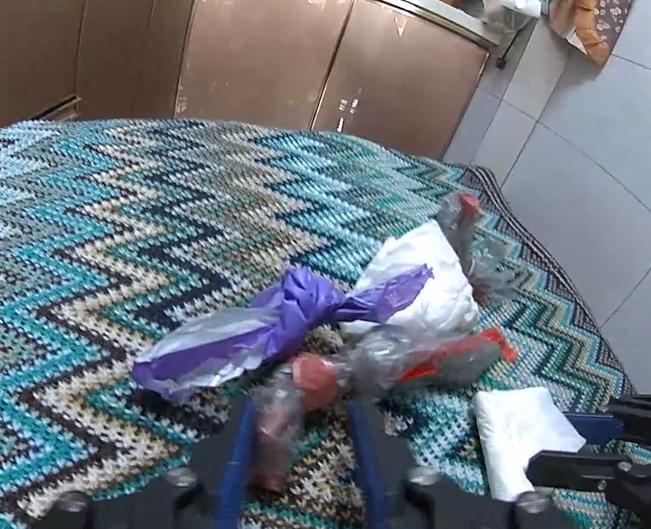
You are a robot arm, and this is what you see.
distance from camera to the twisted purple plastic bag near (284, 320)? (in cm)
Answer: 13.9 centimetres
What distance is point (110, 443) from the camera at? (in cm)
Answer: 10.2 centimetres
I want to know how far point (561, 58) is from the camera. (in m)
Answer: 0.776 metres
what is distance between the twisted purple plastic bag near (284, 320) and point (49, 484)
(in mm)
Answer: 109 millimetres
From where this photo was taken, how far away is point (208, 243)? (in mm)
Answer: 202 millimetres
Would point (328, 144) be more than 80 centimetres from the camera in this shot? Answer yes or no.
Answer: No
